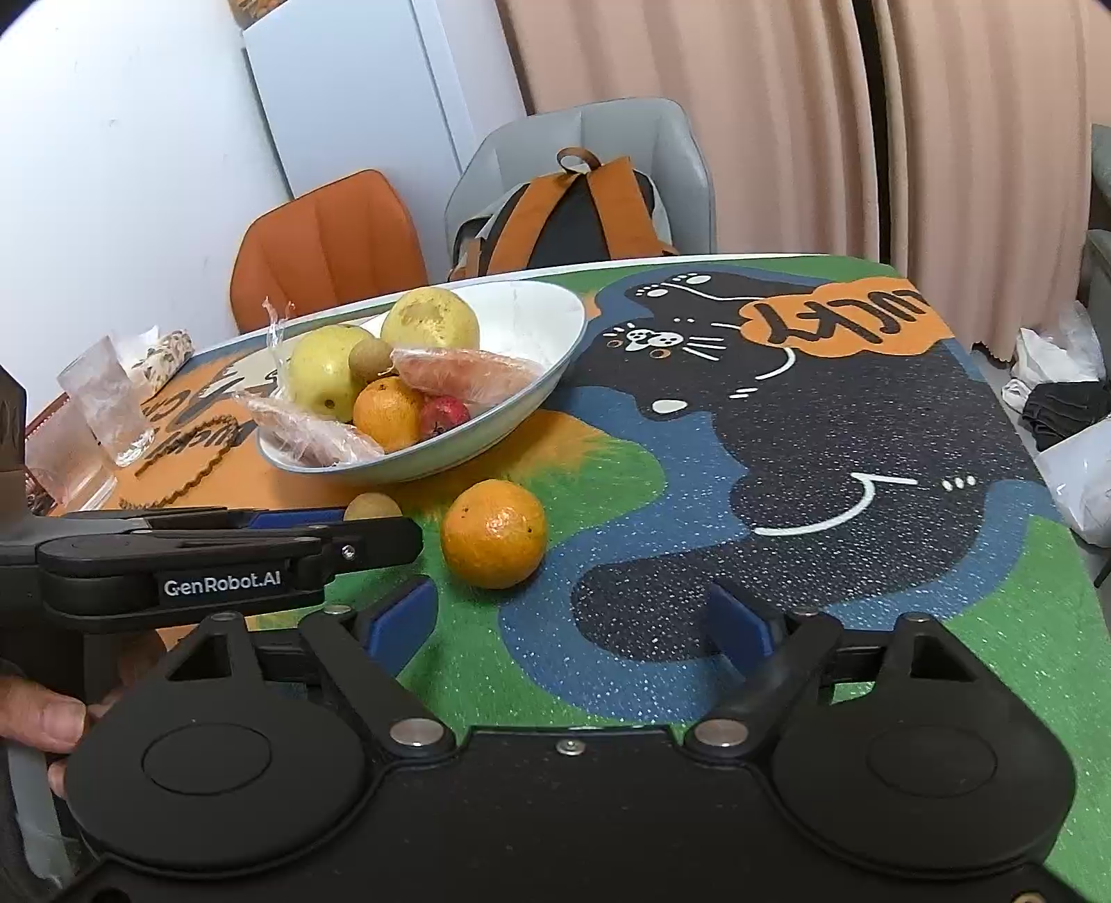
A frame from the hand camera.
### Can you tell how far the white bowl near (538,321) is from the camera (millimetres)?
316

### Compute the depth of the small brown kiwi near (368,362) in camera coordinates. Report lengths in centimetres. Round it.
26

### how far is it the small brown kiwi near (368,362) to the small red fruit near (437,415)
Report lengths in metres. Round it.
0.06

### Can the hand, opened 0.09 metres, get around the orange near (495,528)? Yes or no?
Yes.

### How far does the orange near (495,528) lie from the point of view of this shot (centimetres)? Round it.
17

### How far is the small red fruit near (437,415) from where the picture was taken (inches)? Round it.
10

